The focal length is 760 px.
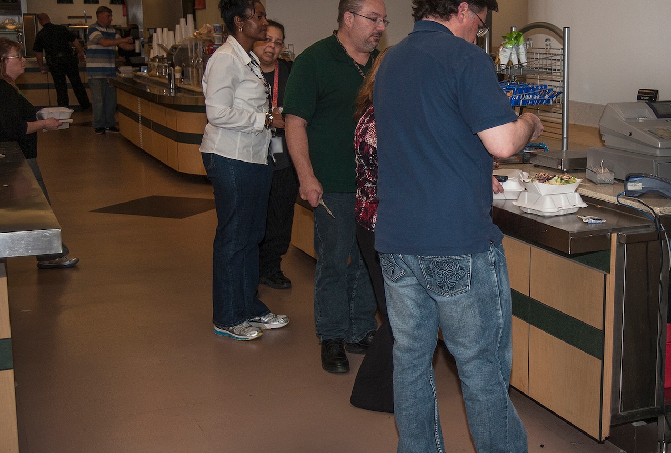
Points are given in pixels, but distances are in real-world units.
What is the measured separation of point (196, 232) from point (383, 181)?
154 inches

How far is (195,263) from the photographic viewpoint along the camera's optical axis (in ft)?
16.4

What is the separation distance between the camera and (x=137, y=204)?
676 cm

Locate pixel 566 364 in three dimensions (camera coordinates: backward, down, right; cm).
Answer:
(-259, 47, 79)

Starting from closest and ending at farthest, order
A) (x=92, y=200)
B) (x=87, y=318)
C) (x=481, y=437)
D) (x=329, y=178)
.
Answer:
(x=481, y=437), (x=329, y=178), (x=87, y=318), (x=92, y=200)

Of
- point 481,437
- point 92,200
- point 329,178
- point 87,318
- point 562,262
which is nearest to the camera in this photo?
point 481,437

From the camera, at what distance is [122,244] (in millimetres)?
5497

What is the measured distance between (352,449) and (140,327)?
5.39 feet

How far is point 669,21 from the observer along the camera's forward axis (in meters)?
3.55

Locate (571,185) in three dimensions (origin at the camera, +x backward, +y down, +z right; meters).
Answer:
(-2.57, -0.14, 0.80)

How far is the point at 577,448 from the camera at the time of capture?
8.56 ft

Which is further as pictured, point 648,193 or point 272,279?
point 272,279

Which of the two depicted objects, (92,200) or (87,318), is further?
(92,200)

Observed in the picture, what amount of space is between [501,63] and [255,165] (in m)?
1.17

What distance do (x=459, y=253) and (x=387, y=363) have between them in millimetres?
970

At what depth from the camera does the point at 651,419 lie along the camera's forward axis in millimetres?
2744

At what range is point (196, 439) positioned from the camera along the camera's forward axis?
2717 mm

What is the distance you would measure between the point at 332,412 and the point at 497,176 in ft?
3.64

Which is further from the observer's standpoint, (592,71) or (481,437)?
(592,71)

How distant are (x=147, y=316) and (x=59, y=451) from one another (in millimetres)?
1421

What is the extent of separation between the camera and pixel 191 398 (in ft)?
10.0

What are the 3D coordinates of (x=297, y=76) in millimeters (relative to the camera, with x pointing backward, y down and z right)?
(-3090, -608, -155)

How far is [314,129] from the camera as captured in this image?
10.4 feet
